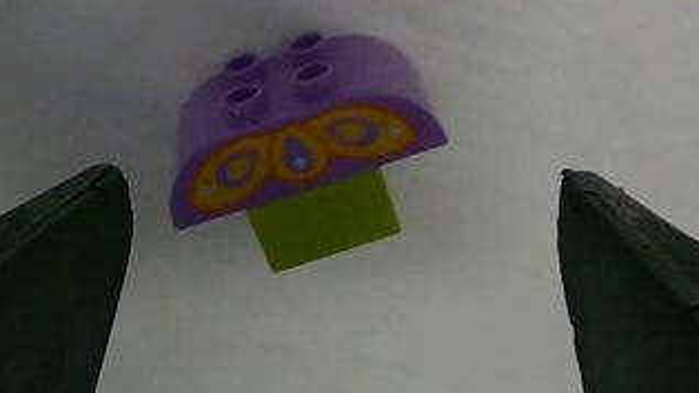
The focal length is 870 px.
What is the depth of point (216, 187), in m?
0.188
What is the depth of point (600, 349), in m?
0.120
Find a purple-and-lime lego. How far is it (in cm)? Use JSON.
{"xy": [296, 121], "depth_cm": 18.4}
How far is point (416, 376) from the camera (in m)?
0.268
